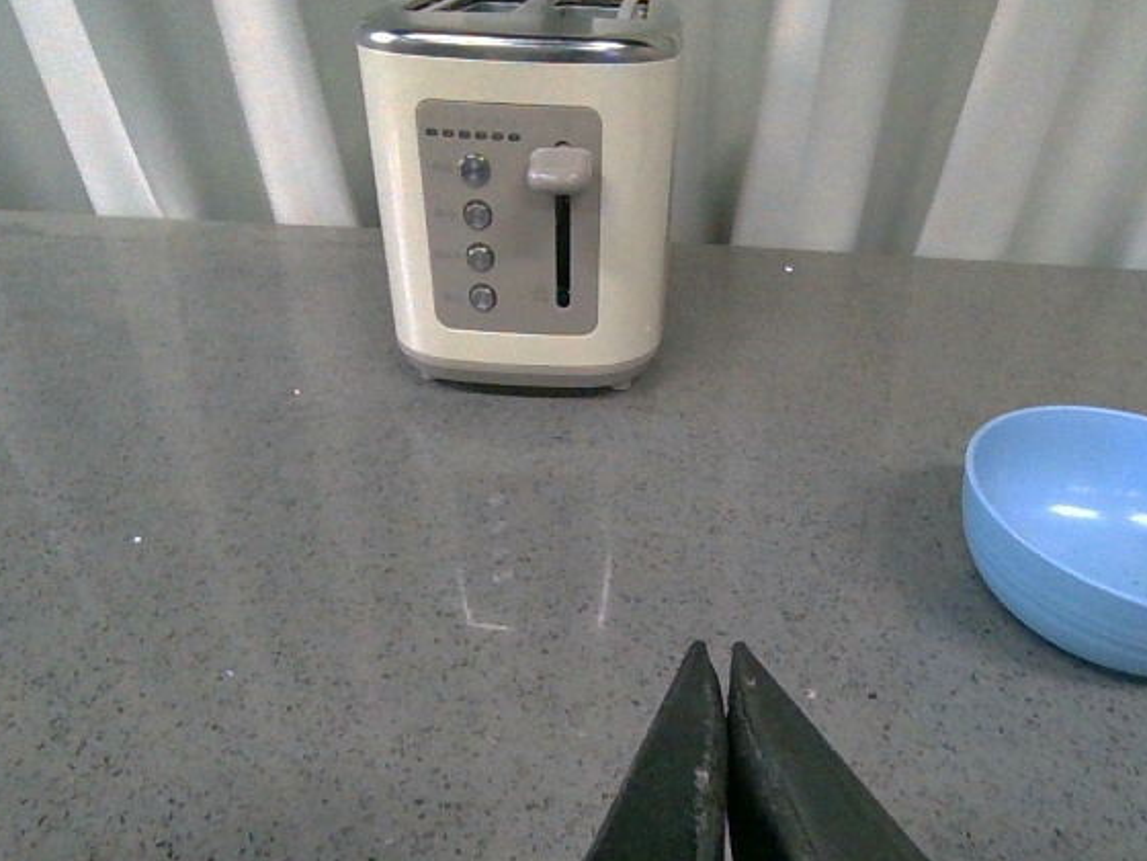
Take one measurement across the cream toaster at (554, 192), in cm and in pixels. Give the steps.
Actual size ≈ 14.1 cm
Edges: (377, 192), (668, 192)
Size in pixels = 668 − 377 = 291 px
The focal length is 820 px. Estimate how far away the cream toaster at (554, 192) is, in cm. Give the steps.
Depth = focal length × actual size / size in pixels = 820 × 14.1 / 291 = 39.7 cm
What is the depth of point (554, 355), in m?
0.429
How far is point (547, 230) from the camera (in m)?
0.386
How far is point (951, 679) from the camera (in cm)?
29.5
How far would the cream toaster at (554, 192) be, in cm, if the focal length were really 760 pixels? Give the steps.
Depth = focal length × actual size / size in pixels = 760 × 14.1 / 291 = 36.8 cm
